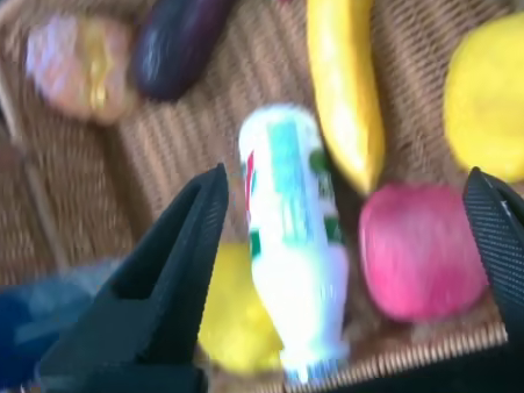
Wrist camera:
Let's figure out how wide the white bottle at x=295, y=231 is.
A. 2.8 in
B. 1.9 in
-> B. 1.9 in
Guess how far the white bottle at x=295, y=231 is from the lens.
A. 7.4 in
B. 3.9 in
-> A. 7.4 in
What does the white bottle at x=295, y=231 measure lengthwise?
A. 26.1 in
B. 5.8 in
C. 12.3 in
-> B. 5.8 in
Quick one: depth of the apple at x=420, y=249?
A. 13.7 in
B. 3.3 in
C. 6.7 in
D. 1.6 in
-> C. 6.7 in
